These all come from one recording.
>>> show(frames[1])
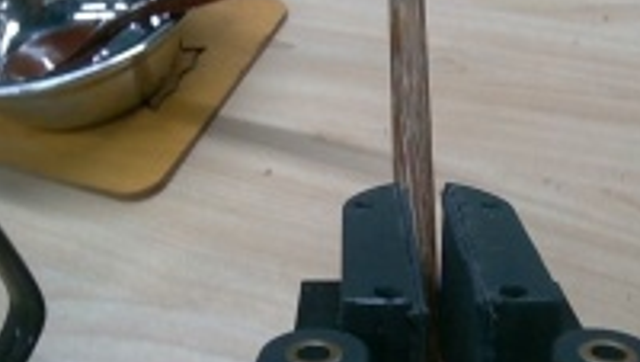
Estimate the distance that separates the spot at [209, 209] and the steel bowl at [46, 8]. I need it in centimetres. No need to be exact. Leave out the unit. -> 15
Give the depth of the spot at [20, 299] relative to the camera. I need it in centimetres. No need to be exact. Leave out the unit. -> 21
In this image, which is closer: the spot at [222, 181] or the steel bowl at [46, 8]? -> spot at [222, 181]
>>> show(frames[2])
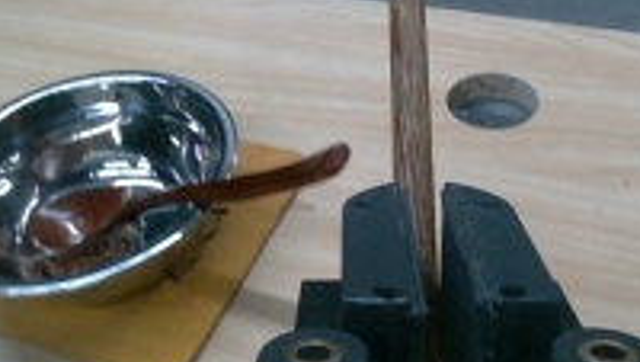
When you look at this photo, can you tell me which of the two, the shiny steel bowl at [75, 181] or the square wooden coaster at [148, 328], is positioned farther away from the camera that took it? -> shiny steel bowl
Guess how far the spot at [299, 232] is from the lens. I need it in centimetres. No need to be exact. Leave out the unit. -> 32
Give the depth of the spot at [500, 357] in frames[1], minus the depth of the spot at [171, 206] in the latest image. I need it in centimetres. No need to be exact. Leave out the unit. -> -21
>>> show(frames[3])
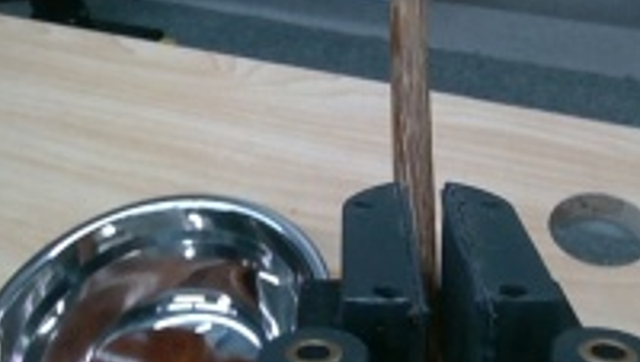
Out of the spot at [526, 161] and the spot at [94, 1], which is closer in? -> spot at [526, 161]
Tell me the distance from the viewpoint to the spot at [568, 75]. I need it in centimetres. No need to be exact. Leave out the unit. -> 143
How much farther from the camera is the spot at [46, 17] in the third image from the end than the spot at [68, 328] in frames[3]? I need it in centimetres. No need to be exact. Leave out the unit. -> 5
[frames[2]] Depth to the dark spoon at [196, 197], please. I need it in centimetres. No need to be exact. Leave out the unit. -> 27
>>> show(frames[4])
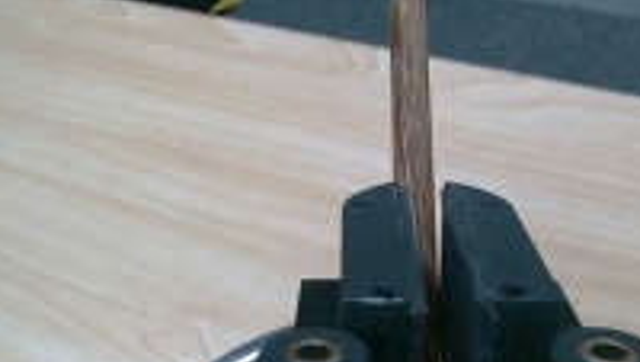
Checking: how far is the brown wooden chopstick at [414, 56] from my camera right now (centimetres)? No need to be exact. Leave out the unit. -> 12
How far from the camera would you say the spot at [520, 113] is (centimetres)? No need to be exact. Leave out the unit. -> 31
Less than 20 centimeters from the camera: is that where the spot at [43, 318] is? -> No
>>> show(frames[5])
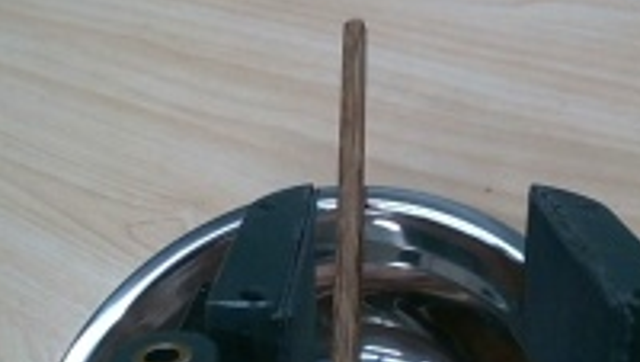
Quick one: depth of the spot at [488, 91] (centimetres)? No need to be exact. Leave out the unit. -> 27
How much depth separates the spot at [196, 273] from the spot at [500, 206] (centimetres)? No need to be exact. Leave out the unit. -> 5
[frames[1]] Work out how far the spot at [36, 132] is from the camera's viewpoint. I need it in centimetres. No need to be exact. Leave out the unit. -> 31
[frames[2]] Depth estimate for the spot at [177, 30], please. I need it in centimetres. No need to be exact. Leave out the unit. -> 47
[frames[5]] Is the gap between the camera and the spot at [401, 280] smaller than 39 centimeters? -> Yes
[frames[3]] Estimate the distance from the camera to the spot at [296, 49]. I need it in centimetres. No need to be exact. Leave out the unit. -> 161
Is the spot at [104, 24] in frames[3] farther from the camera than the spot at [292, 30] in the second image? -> Yes
